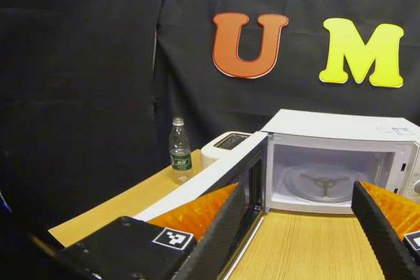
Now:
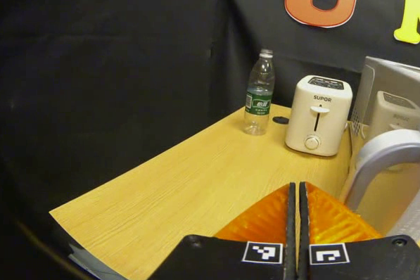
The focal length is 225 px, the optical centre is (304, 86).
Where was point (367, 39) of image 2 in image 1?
[293, 84]
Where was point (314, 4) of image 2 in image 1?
[239, 55]
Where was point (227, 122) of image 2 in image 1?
[163, 174]
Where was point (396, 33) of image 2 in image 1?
[322, 75]
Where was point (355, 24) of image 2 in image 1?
[281, 71]
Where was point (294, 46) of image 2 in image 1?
[225, 98]
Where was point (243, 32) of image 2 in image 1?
[179, 87]
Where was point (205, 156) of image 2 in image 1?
[140, 205]
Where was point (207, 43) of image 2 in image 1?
[150, 98]
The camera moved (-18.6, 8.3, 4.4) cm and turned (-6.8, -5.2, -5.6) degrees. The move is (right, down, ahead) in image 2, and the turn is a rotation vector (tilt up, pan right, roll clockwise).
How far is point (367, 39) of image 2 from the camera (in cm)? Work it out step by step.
Match in image 1: (293, 84)
Lens distortion: too large to triangulate
Depth ~ 75.4 cm
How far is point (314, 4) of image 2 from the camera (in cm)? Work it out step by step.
Match in image 1: (239, 55)
Lens distortion: too large to triangulate
Depth ~ 75.2 cm
